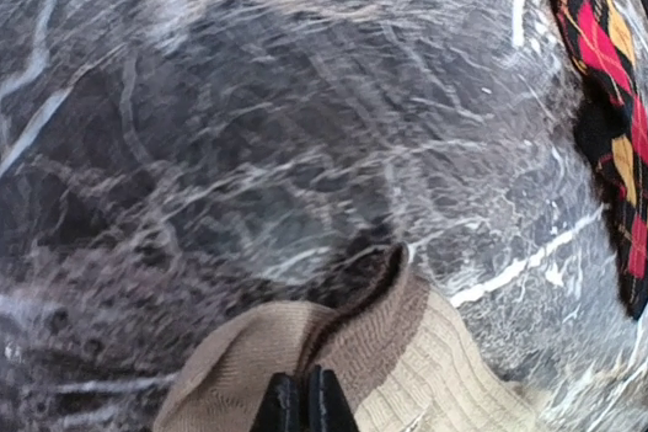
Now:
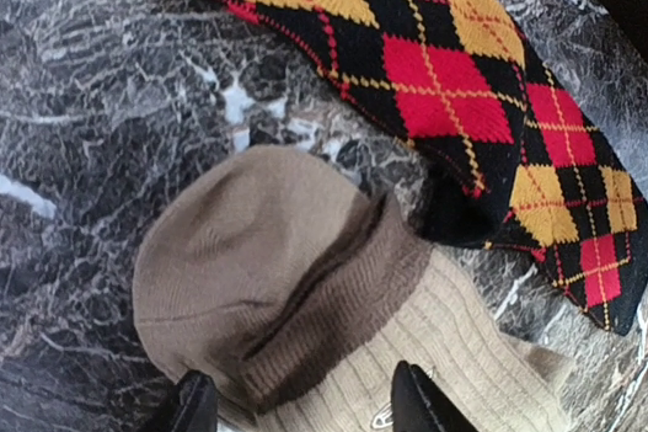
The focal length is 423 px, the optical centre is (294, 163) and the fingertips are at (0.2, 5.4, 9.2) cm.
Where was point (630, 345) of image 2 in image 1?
[630, 342]
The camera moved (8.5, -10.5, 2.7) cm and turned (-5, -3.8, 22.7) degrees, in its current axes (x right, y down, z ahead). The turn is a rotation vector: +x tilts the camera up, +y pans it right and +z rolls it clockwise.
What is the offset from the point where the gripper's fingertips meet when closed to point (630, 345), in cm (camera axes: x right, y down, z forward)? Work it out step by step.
In image 1: (630, 342)
Lens distortion: too large to triangulate
Depth by eye ~ 18.2 cm
Right of the camera ~ 20.3 cm
Down from the camera ~ 11.0 cm
Offset = (right, down, depth) - fingertips = (20.3, 11.0, 18.2) - (0.2, 5.4, 9.2) = (20.1, 5.6, 9.0) cm
If I closed now, would that point be between the fingertips? no
